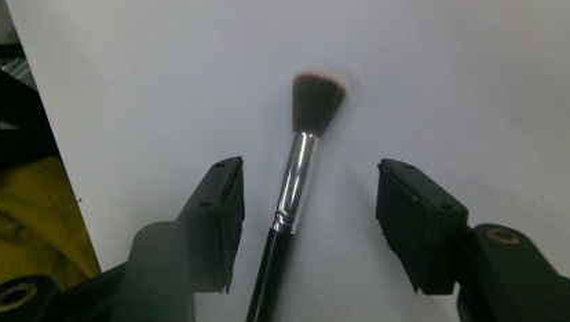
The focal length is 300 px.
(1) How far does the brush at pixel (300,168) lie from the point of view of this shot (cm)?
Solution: 14.3 centimetres
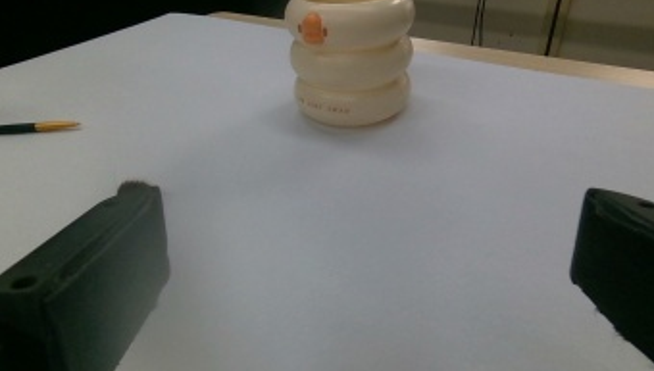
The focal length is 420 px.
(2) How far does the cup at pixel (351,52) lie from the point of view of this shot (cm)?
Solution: 31.1 centimetres
